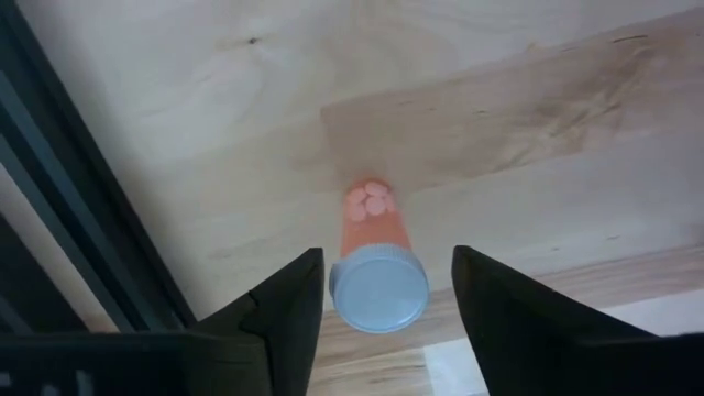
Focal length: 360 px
Along the camera's viewing axis, the red-pink medicine bottle located at x=376, y=259 is 0.094 meters out.
distance from the red-pink medicine bottle located at x=376, y=259 to the black frame bars located at x=66, y=209 is roughly 0.117 meters
The black frame bars located at x=66, y=209 has a depth from the camera of 0.129 meters.
As the crow flies, the surface at x=660, y=248 to the surface at x=45, y=246 is 0.278 meters.
